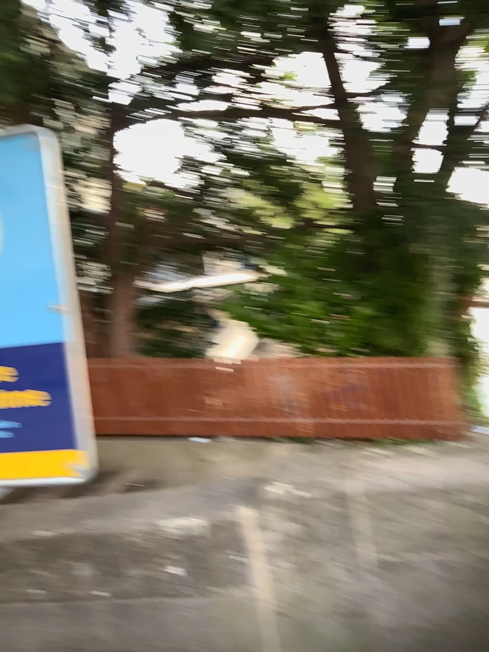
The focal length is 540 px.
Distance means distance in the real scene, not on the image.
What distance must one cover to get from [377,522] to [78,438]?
46.0 inches

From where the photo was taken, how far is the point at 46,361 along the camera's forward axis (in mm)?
1939

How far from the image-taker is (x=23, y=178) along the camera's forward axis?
75.1 inches

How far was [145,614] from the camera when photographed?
242cm

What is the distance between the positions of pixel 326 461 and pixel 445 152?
310cm

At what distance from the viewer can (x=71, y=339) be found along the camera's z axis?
75.0 inches

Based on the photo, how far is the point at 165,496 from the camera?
2.59m

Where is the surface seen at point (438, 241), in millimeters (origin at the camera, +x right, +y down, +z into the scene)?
(1230, -525, 3479)

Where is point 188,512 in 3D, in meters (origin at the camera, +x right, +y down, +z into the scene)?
(-0.25, 0.82, 2.37)

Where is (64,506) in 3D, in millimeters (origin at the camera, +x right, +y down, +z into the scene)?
(-902, 907, 2703)

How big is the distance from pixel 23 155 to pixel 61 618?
2074 millimetres

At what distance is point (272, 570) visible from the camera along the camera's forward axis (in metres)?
2.25

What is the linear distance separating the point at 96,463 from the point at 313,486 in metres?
0.86

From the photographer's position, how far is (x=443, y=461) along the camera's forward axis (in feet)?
7.10

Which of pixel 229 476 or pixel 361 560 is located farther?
pixel 229 476

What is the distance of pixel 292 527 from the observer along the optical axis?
7.24 feet

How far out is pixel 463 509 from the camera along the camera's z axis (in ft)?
6.56

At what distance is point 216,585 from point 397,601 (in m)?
0.74

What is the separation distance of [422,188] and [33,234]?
2921 mm
